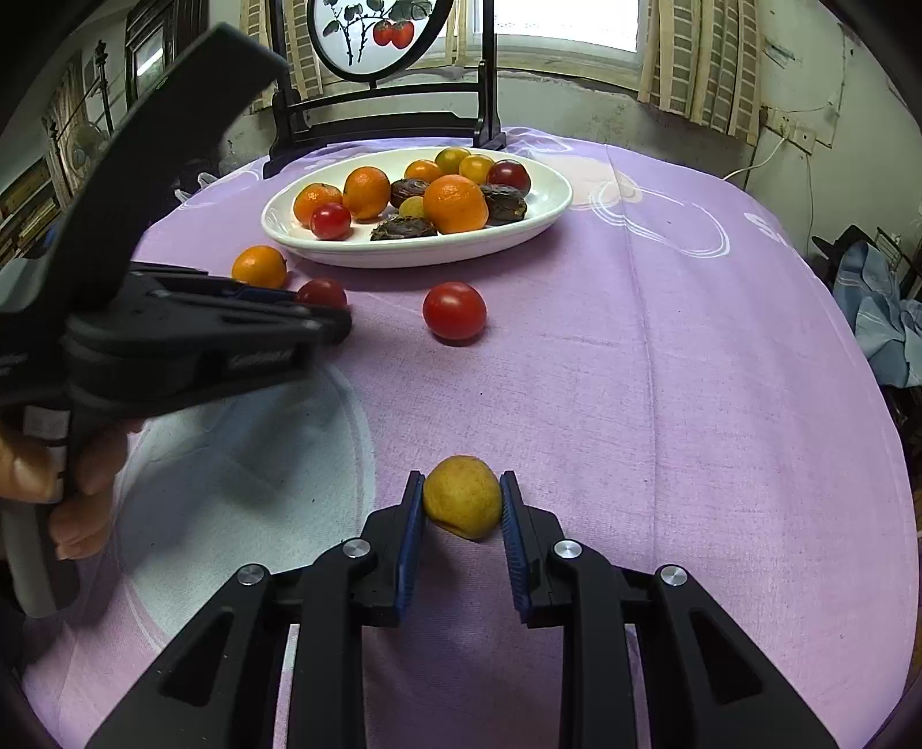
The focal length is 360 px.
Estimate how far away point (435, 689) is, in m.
0.084
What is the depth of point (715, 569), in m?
0.100
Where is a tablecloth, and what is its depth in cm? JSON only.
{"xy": [662, 404], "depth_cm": 15.0}
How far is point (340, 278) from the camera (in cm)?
21.7
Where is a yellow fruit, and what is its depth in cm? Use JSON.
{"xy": [463, 504], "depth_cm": 10.0}
